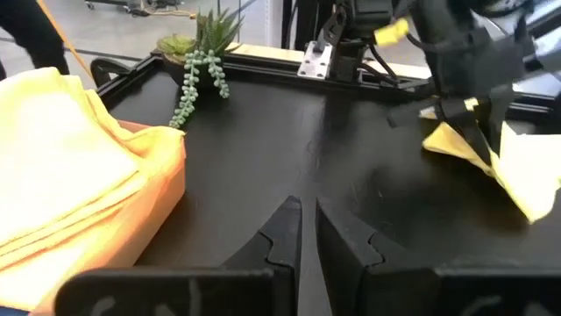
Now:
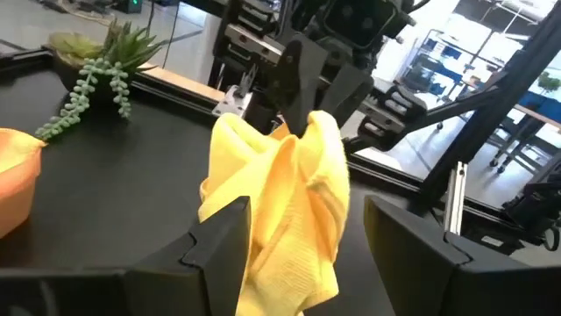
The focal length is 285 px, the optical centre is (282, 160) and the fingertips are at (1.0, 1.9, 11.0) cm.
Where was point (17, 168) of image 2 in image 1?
[173, 155]
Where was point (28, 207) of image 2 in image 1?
[184, 184]
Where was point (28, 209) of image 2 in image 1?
[184, 185]
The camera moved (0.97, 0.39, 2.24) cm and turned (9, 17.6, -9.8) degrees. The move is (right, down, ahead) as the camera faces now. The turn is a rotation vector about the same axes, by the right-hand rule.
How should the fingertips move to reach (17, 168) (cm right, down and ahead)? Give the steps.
Match in image 1: (173, 155)
Lens distortion: small, but the point shifts too little to triangulate reliably
Depth ≈ 20.4 cm
Right of the camera ≈ -19.3 cm
Down from the camera ≈ 0.5 cm
From the fingertips = (right, down, depth) - fingertips = (-19.3, 0.5, 20.4) - (1.0, 1.9, 11.0) = (-20.3, -1.4, 9.4) cm
Would closing now pinch that exact spot? no
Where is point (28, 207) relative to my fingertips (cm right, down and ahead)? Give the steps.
Match in image 1: (184, 184)
Lens distortion: small, but the point shifts too little to triangulate reliably
Depth ≈ 23.0 cm
Right of the camera ≈ -20.8 cm
Down from the camera ≈ 3.8 cm
From the fingertips = (right, down, depth) - fingertips = (-20.8, 3.8, 23.0) - (1.0, 1.9, 11.0) = (-21.8, 1.9, 12.0) cm
Would closing now pinch that exact spot? no
